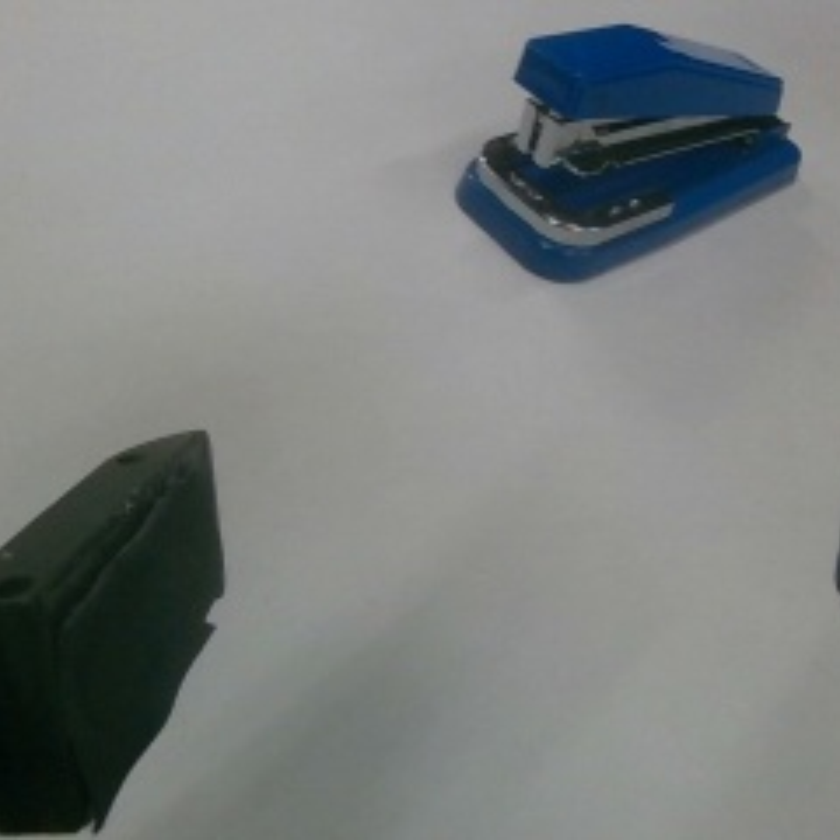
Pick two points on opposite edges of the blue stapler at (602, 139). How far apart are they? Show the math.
Physical size ≈ 10.9 cm
Edge pixels: (460, 204), (760, 69)
Apparent size = √((760 - 460)² + (204 - 69)²) = 329 px
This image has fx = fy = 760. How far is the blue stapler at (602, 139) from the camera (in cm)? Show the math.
Depth = focal length × physical size / apparent size = 760 × 10.9 / 329 = 25.2 cm
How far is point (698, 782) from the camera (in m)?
0.144
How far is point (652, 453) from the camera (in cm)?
19.4
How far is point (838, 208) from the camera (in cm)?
28.5
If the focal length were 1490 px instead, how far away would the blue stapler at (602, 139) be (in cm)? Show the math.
Depth = focal length × physical size / apparent size = 1490 × 10.9 / 329 = 49.4 cm
